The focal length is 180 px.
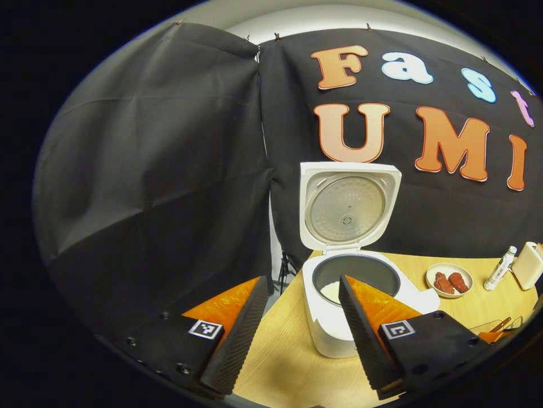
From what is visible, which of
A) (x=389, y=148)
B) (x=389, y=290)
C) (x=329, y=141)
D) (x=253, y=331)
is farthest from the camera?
(x=329, y=141)

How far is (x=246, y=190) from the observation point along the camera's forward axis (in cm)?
85.9

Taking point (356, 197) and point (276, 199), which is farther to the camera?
point (276, 199)

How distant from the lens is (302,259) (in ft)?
3.672

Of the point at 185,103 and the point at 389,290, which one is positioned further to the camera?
the point at 185,103

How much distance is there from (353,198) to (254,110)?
762 mm

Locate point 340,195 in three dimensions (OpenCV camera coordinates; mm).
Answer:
(150, -22, 372)

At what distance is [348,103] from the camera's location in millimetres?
617

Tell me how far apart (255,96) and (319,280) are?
993 mm

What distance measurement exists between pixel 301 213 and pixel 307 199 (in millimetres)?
40

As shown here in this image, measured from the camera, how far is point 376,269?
0.377 metres

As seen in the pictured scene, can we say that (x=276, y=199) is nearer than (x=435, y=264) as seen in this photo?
No

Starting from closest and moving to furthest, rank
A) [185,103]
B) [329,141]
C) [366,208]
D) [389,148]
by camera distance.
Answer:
[366,208], [185,103], [389,148], [329,141]

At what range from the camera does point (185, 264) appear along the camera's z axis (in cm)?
56.7

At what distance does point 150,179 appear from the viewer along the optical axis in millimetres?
442

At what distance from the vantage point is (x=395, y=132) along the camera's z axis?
53.4 cm

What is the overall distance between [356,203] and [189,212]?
1.727ft

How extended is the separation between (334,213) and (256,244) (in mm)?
674

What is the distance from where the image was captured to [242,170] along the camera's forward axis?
0.820m

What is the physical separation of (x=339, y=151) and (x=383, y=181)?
43.9 cm

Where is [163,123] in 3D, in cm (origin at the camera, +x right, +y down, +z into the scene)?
(-35.4, -28.0, 44.2)

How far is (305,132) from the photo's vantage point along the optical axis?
831 mm

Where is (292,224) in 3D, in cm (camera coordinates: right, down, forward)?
(12.1, 13.6, 103.5)
